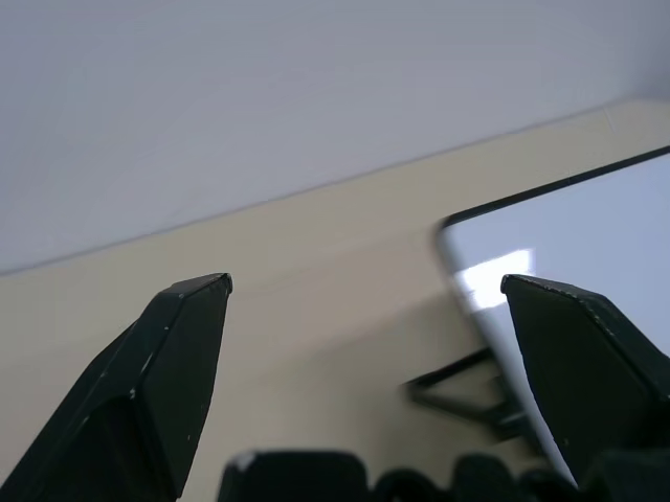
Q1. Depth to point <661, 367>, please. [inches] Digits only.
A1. 2.5

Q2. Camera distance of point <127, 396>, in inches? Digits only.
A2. 2.3

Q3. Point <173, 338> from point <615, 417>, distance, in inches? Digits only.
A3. 2.9

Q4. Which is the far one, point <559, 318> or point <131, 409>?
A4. point <559, 318>

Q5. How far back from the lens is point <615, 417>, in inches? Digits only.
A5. 2.6

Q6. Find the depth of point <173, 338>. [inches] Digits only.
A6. 2.7

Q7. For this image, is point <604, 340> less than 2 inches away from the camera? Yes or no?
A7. no

